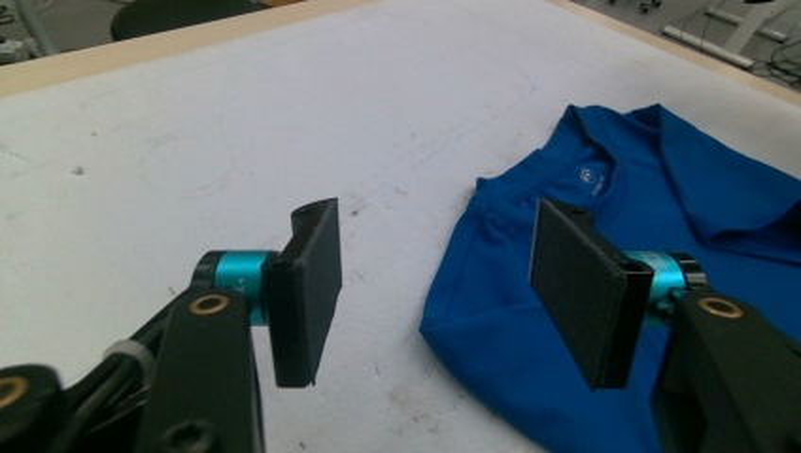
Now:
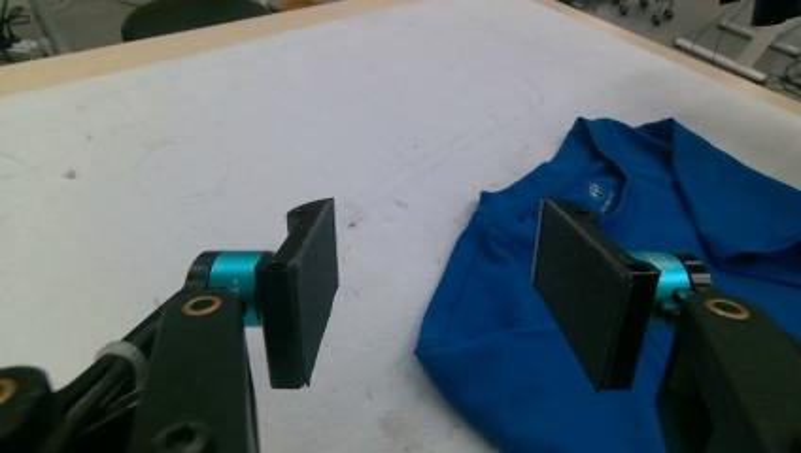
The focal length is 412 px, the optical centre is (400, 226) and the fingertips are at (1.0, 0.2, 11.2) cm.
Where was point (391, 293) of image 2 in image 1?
[395, 276]
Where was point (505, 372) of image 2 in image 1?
[505, 346]
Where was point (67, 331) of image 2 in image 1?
[84, 319]
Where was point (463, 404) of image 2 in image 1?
[467, 377]
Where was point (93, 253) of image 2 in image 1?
[105, 246]
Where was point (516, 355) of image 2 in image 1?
[515, 330]
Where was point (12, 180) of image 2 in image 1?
[20, 177]
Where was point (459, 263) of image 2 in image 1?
[458, 246]
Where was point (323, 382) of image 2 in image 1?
[334, 360]
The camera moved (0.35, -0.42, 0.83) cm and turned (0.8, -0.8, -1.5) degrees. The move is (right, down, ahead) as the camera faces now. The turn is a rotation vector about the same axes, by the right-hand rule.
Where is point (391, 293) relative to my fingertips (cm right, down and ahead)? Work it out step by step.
In image 1: (395, 276)
Lens distortion: small
With the camera's turn undone = (395, 276) rotated by (-0.8, 0.8, 1.5) degrees = (399, 282)
Disparity in y = 282 - 293 = -11 px
Pixels from centre = 282 - 226 = 56 px
Depth = (focal length × move down - pixels from centre × move ahead) / disparity = (412 × (-0.42) - 56 × 0.83) / (-11) = (-173.04 - 46.48) / (-11) = -219.52 / (-11) = 20.0 cm
Right of the camera = (x - centre x) × depth / focal length = (391 - 400) × 20.0 / 412 = -0.4 cm
Down from the camera = (y - centre y) × depth / focal length = (293 - 226) × 20.0 / 412 = 3.3 cm
From the fingertips = (right, down, depth) - fingertips = (-0.4, 3.3, 20.0) - (1.0, 0.2, 11.2) = (-1.4, 3.1, 8.8) cm
Between the fingers? no
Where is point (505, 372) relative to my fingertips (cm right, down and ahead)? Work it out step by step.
In image 1: (505, 346)
Lens distortion: small, but the point shifts too little to triangulate reliably
Estimated depth ≈ 16.2 cm
Right of the camera = (x - centre x) × depth / focal length = (505 - 400) × 16.2 / 412 = 4.1 cm
Down from the camera = (y - centre y) × depth / focal length = (372 - 226) × 16.2 / 412 = 5.7 cm
From the fingertips = (right, down, depth) - fingertips = (4.1, 5.7, 16.2) - (1.0, 0.2, 11.2) = (3.1, 5.5, 5.0) cm
Between the fingers? no
